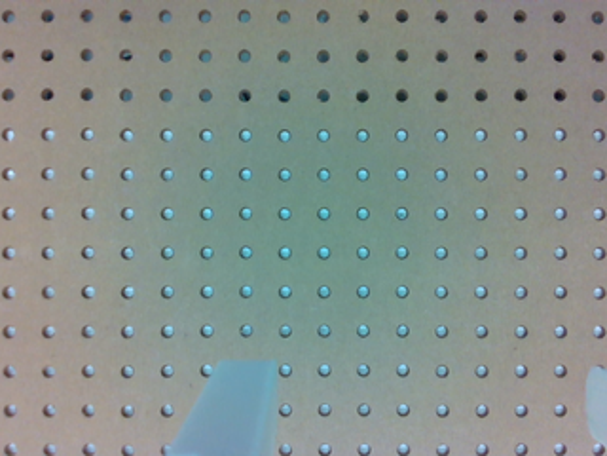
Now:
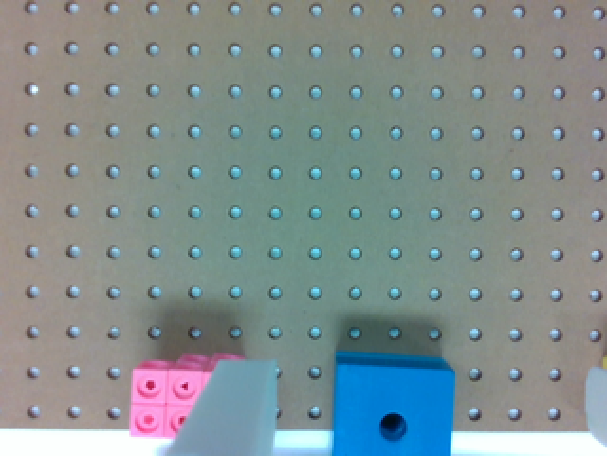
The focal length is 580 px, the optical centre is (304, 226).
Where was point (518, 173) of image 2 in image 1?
[522, 370]
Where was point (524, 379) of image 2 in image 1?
out of view
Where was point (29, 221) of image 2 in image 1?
[47, 421]
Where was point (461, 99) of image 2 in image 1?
[465, 298]
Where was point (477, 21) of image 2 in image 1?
[478, 224]
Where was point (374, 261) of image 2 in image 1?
out of view
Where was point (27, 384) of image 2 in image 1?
out of view
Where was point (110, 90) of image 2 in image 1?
[126, 292]
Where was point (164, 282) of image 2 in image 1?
out of view
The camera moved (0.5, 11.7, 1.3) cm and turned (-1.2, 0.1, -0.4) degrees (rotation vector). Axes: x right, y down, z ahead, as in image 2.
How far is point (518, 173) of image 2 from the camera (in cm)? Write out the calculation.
In image 1: (522, 370)
Lens distortion: small
Without the rotation = (522, 370) rotated by (1.2, -0.1, 0.4) degrees = (519, 359)
Disparity in y = 359 − 173 = 186 px
Pixels from centre = 359 − 226 = 133 px
Depth = (focal length × move down − pixels from centre × move ahead) ÷ disparity = (580 × 11.7 − 133 × 1.3) ÷ 186 = (6786 − 172.9) ÷ 186 = 6613.1 ÷ 186 = 35.6 cm
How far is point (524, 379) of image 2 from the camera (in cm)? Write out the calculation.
In image 1: out of view, so can't triangulate
Estimated depth ≈ 36.2 cm
